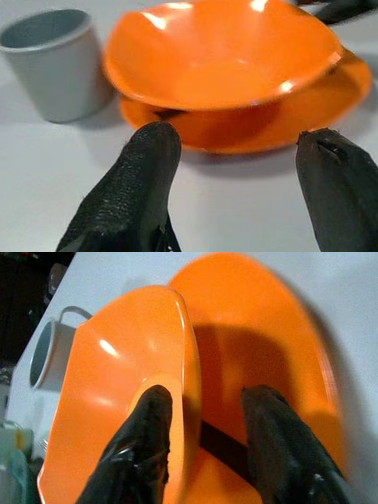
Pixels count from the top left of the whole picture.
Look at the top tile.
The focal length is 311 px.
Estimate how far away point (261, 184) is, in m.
0.218
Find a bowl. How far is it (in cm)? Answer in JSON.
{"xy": [221, 51], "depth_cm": 32.7}
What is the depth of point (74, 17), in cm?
28.7
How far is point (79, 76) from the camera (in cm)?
26.3
